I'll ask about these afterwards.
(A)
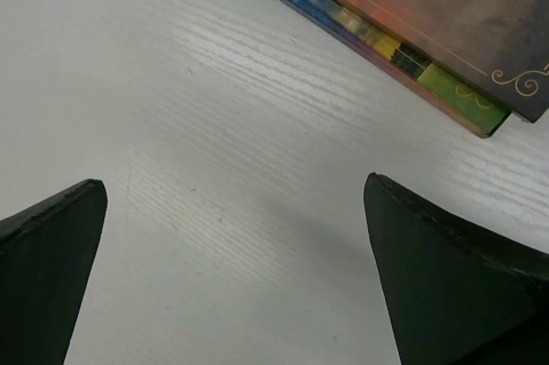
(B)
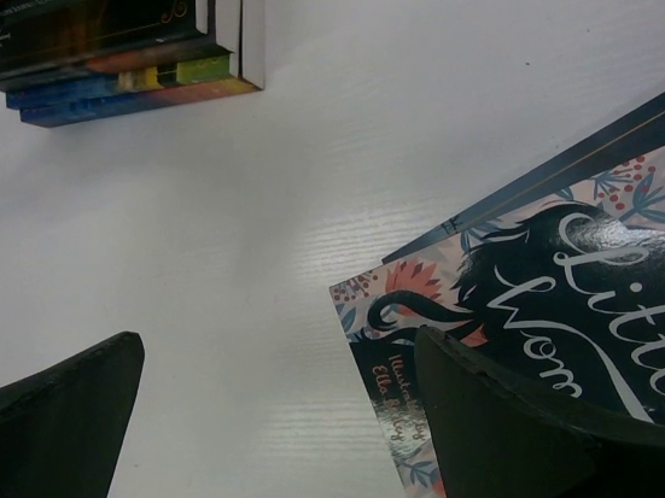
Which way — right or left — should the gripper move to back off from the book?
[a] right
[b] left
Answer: a
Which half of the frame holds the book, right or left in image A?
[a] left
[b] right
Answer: b
